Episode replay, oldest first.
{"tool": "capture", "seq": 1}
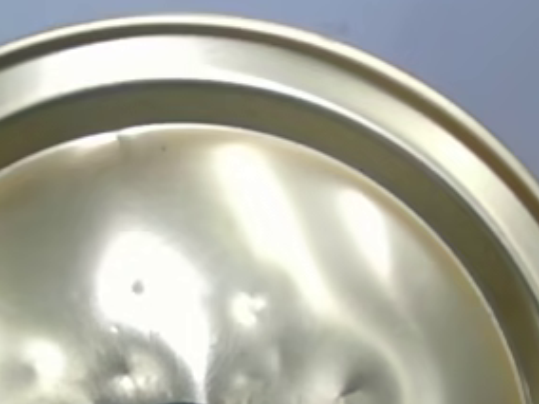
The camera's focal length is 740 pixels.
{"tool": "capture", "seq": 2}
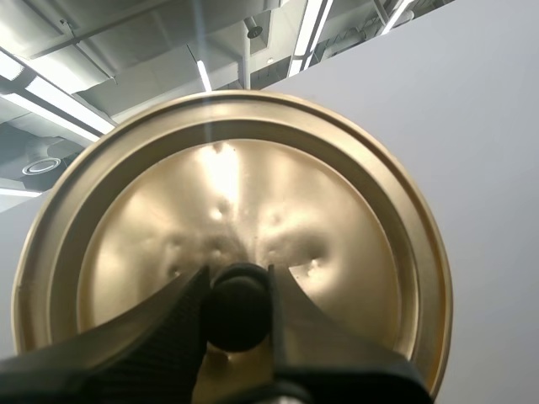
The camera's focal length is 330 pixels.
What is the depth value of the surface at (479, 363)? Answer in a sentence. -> Seen from the camera, the surface at (479, 363) lies at a depth of 28 cm.
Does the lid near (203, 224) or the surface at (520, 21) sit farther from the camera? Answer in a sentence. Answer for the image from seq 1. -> In terms of distance to the camera, between the lid near (203, 224) and the surface at (520, 21) the larger belongs to the surface at (520, 21).
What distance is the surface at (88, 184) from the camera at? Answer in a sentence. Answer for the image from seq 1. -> Looking through the camera, the surface at (88, 184) is about 16 cm away.
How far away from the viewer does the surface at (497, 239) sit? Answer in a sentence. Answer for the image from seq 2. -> From where the picture was taken, the surface at (497, 239) is about 30 cm away.
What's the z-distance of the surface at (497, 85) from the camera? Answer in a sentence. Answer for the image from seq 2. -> The camera is separated from the surface at (497, 85) by 31 cm.
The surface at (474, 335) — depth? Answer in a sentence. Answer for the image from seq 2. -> Relative to the camera, the surface at (474, 335) sits at a depth of 29 cm.
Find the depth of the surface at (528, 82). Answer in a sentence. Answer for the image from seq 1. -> The surface at (528, 82) sits 45 cm from the camera.
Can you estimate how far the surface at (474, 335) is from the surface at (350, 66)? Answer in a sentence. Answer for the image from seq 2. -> The Euclidean distance from the surface at (350, 66) to the surface at (474, 335) measures 27 cm.
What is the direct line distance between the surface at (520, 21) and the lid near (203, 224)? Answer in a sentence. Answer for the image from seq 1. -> The Euclidean distance from the surface at (520, 21) to the lid near (203, 224) measures 32 cm.
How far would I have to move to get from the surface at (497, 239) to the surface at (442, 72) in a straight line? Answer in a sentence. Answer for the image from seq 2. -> The straight-line distance between the surface at (497, 239) and the surface at (442, 72) is 17 cm.
